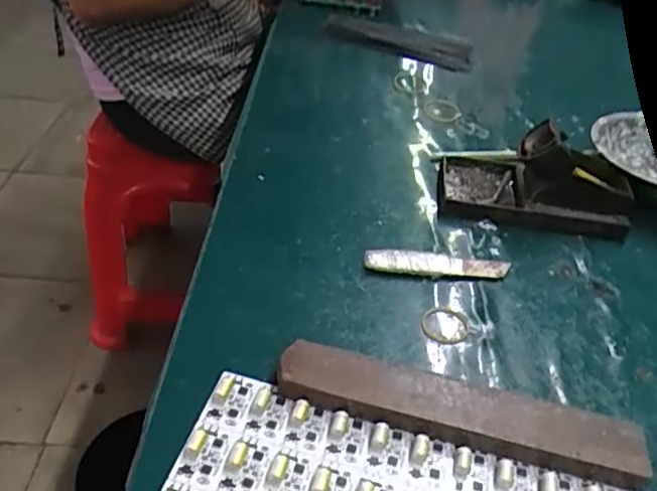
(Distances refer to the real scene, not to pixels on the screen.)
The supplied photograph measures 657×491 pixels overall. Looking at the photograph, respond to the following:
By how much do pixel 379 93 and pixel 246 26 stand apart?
282 millimetres

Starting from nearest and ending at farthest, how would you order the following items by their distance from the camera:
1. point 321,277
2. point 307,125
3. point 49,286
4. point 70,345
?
1. point 321,277
2. point 307,125
3. point 70,345
4. point 49,286

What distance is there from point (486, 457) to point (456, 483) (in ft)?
0.081

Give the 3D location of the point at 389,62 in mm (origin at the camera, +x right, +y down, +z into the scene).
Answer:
(65, -196, 640)

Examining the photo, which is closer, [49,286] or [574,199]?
[574,199]

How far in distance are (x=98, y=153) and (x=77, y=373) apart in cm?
47.6

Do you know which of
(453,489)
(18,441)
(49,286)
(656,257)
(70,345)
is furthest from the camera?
(49,286)

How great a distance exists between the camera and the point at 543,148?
0.447 meters

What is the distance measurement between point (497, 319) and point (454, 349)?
41 mm

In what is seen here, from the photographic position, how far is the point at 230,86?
85.4cm

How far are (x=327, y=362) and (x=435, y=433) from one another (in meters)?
0.069

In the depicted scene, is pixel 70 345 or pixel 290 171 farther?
pixel 70 345

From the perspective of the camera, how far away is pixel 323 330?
0.373 metres

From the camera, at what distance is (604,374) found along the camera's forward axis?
14.56 inches

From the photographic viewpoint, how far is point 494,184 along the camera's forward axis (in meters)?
0.495

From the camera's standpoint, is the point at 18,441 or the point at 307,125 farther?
the point at 18,441

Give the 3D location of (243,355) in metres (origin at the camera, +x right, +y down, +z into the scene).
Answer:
(-0.052, 0.067, 0.363)

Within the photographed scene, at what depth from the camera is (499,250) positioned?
44.6 cm

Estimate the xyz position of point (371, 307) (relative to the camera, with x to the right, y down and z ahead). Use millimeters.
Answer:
(28, 41, 395)

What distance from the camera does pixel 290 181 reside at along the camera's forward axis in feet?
1.559

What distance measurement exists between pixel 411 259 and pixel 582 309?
0.122 metres

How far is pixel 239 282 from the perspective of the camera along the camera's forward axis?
0.401 meters

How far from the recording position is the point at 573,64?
72.3 cm
